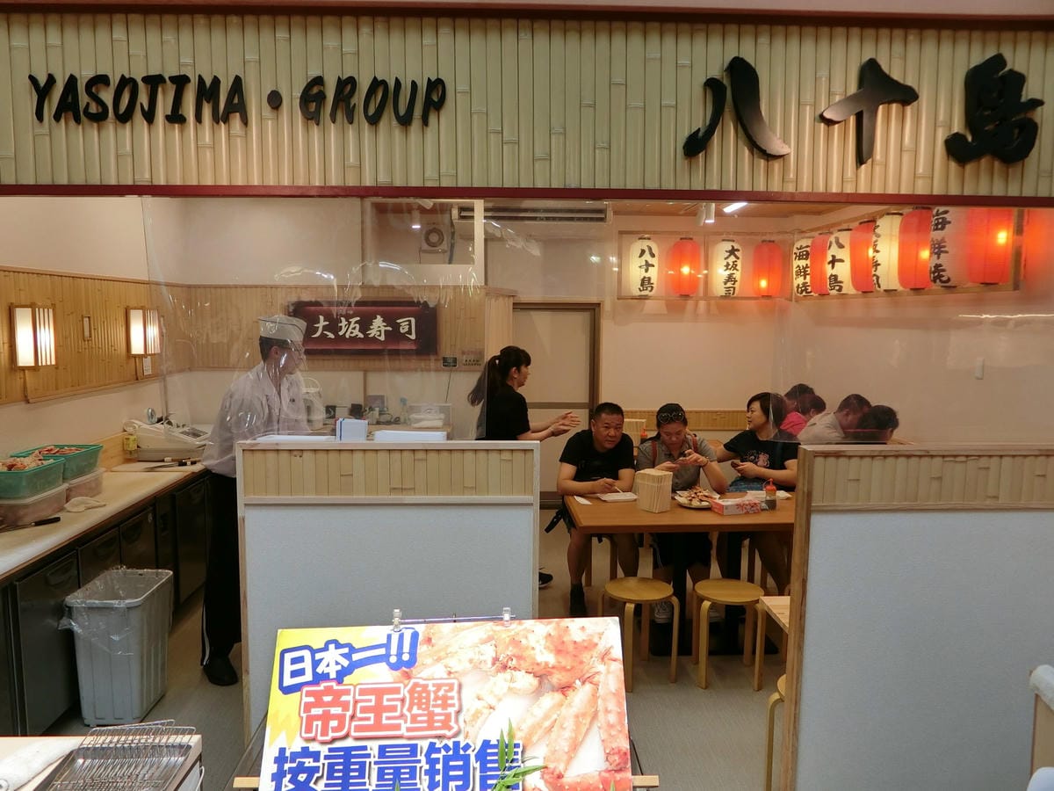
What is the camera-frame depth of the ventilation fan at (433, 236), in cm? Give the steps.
Edges: (420, 236), (451, 236)
Actual size parallel to the image plane ≈ 27.3 cm
Size in pixels = 451 − 420 = 31 px
Focal length ≈ 760 px
Distance = focal length × actual size / size in pixels = 760 × 27.3 / 31 = 669.3 cm
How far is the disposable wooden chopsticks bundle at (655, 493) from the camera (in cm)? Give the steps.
Edges: (653, 468), (653, 512)
Actual size parallel to the image plane ≈ 24.7 cm
Size in pixels = 512 − 468 = 44 px
Distance = focal length × actual size / size in pixels = 760 × 24.7 / 44 = 426.6 cm
